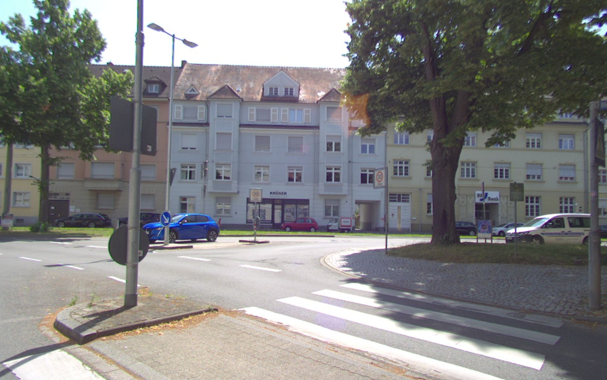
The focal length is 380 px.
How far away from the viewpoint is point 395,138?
4155cm

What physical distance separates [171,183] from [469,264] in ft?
115

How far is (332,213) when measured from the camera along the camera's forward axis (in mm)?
40739

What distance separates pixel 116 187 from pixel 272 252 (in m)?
30.2

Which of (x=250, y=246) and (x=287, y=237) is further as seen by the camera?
(x=287, y=237)

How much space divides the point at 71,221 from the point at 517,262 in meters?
36.8

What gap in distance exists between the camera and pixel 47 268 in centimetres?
915

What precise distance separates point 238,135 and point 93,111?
58.7 ft

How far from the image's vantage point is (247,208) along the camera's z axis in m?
40.6

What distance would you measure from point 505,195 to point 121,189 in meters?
41.0

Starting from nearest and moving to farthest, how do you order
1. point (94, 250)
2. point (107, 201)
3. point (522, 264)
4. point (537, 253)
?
point (522, 264)
point (537, 253)
point (94, 250)
point (107, 201)

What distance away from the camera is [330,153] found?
4012 centimetres

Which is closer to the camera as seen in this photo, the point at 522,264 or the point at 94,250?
the point at 522,264

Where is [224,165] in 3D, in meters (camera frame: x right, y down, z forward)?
(-8.29, -2.53, 39.65)

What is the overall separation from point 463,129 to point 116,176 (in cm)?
3549

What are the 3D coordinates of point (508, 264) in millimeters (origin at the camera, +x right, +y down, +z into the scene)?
(5233, 1850, 9754)

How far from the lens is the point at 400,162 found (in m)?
41.5

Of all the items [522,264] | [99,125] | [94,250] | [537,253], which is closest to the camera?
[522,264]

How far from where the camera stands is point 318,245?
18.4m

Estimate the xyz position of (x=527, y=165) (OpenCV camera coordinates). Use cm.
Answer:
(2455, -260, 4208)

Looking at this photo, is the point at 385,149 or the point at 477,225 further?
the point at 385,149

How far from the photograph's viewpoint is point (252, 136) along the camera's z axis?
4074cm

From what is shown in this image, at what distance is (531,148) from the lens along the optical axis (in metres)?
42.1
